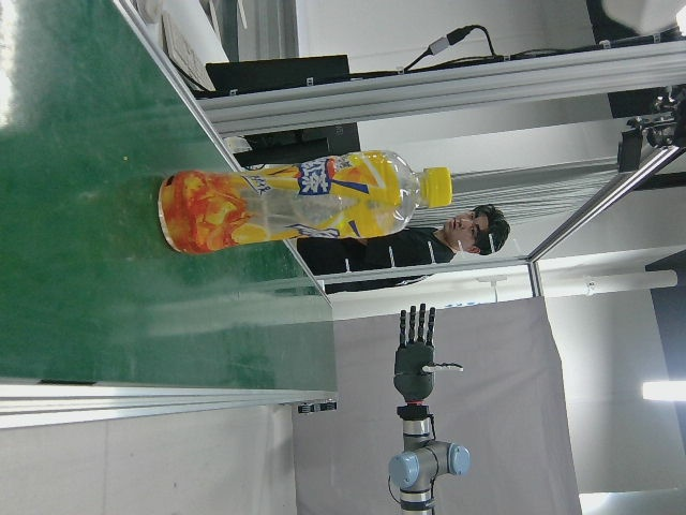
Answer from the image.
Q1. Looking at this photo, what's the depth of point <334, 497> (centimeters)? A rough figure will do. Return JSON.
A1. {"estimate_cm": 168}

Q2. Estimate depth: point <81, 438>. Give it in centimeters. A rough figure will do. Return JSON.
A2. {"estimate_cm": 58}

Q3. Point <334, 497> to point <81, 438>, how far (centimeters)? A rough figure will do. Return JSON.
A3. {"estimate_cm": 129}

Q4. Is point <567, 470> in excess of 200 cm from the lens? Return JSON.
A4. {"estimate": false}

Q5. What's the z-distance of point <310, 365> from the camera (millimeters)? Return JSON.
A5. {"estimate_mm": 1031}

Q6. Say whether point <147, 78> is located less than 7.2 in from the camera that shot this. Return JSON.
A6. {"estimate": false}

